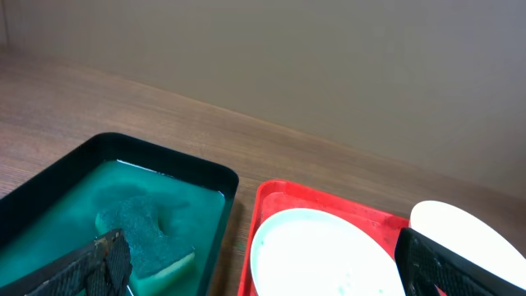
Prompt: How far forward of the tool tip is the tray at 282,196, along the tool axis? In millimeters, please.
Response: 259 mm

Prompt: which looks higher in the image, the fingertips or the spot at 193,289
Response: the fingertips

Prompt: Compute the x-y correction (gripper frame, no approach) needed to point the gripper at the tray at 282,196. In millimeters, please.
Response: 28 mm right and 169 mm down

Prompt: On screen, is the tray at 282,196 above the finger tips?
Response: yes

